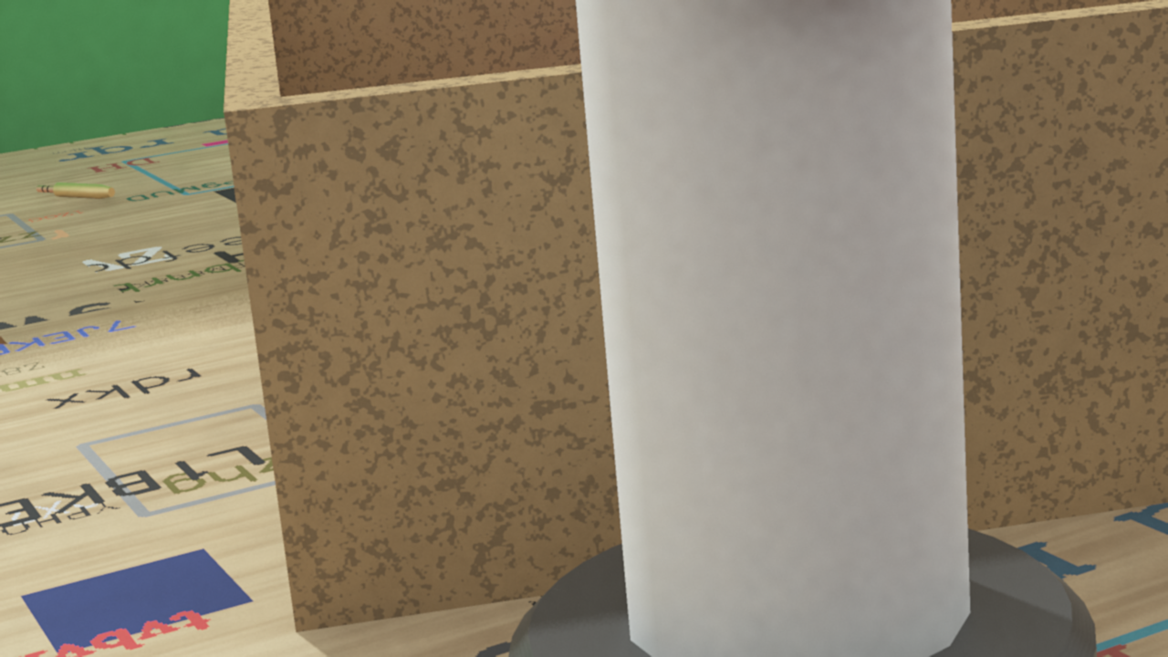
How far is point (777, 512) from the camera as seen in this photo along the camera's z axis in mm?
311

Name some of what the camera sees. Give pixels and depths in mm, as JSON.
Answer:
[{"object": "plug", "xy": [78, 190], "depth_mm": 946}]

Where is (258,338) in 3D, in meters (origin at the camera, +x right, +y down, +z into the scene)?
(-0.071, 0.002, 0.422)

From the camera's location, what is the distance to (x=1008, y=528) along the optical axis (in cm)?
46.3

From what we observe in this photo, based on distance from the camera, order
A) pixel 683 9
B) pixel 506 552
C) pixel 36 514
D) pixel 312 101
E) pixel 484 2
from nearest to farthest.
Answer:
pixel 683 9, pixel 312 101, pixel 506 552, pixel 36 514, pixel 484 2

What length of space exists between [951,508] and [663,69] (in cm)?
9.1

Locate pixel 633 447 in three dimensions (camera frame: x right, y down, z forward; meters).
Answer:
(0.008, 0.020, 0.325)

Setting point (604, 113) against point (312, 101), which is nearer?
point (604, 113)

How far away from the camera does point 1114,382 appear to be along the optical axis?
1.507 ft

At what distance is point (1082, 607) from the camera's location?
0.346 meters

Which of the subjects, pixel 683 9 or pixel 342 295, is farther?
pixel 342 295

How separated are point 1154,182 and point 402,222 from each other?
17.4 centimetres

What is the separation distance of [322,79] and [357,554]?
39.2 centimetres

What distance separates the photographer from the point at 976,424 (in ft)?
1.497

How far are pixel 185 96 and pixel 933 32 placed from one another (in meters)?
0.960

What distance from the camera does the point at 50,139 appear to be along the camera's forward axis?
3.856 feet

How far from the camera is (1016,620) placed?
33.6 centimetres

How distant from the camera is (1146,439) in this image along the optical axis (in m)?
0.465
